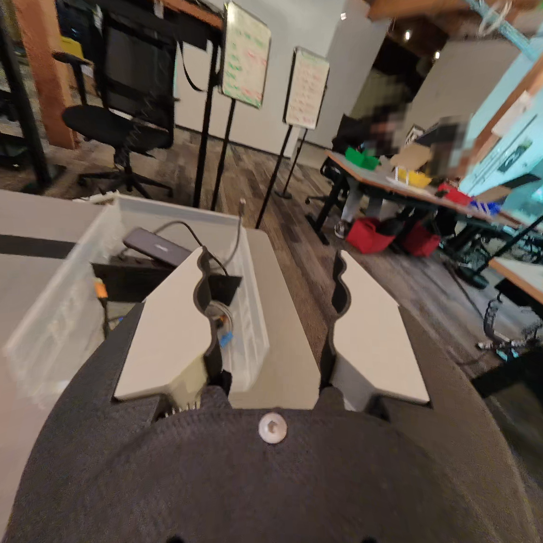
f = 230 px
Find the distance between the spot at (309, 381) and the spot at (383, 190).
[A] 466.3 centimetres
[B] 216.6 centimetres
B
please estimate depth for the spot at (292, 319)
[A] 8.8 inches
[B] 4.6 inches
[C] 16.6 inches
C
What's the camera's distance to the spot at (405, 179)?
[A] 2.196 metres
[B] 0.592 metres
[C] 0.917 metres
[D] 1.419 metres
A
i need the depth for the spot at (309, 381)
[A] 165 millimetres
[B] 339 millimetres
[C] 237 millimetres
B
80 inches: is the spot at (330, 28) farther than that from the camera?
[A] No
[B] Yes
B
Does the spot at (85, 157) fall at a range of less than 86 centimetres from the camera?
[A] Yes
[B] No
B
